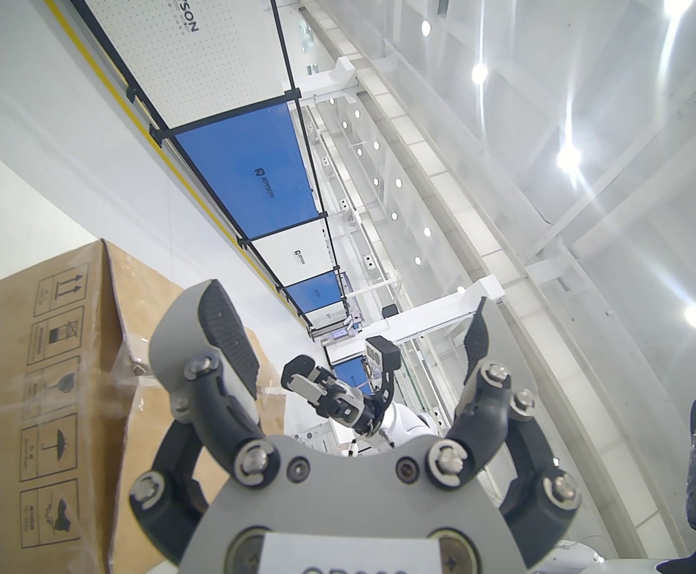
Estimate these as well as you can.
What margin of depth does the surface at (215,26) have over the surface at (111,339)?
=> about 1.31 metres
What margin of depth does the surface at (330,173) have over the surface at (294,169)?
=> about 6.27 metres
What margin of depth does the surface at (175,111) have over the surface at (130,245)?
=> about 0.51 metres
